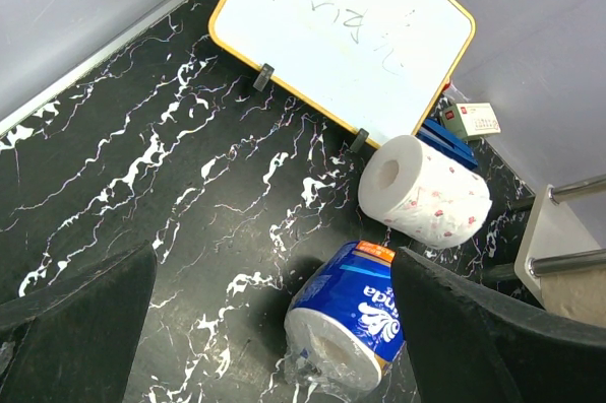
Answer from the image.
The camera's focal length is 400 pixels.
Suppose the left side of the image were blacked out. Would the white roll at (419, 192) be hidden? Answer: no
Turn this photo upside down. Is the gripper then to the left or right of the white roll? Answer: right
